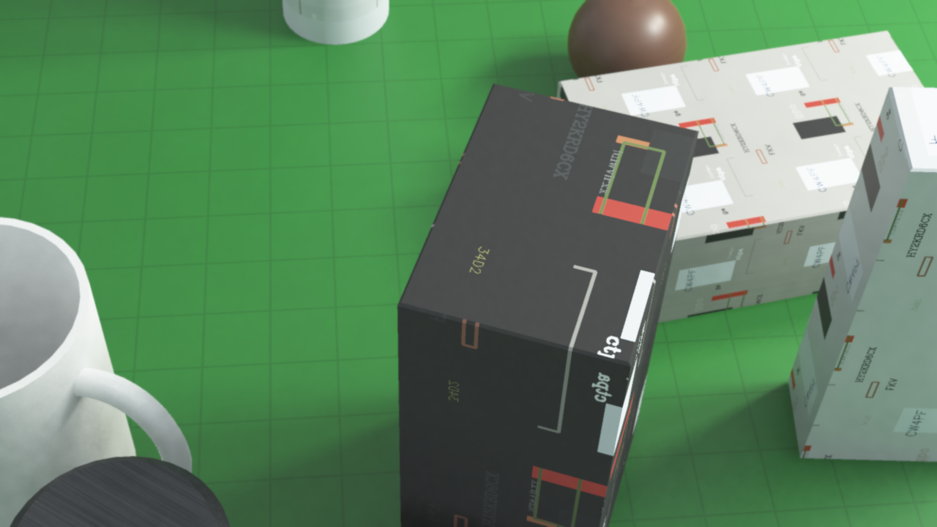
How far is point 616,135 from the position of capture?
0.450 m

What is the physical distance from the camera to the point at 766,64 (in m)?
0.645

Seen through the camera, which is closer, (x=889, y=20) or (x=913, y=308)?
(x=913, y=308)

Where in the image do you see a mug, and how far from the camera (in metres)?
(68, 385), 0.480 metres

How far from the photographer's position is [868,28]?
0.747 meters

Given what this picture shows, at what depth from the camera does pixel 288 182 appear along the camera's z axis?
667 millimetres

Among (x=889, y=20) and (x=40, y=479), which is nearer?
(x=40, y=479)

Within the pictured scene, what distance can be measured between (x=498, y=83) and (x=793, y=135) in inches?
6.33

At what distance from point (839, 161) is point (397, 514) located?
0.236 metres

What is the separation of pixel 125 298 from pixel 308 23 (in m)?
0.180

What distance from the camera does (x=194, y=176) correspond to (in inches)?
26.29

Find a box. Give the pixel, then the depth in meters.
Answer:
(536, 315), 0.404 meters

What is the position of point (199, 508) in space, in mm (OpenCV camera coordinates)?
(-78, 71, 419)

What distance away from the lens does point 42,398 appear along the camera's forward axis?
0.472m

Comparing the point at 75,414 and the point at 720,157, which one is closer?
the point at 75,414

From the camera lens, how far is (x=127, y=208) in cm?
65.4

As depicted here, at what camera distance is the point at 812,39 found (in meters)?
0.741

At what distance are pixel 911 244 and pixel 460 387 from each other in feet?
0.533

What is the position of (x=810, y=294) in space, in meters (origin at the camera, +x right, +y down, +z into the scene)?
(0.150, 0.014, 0.633)
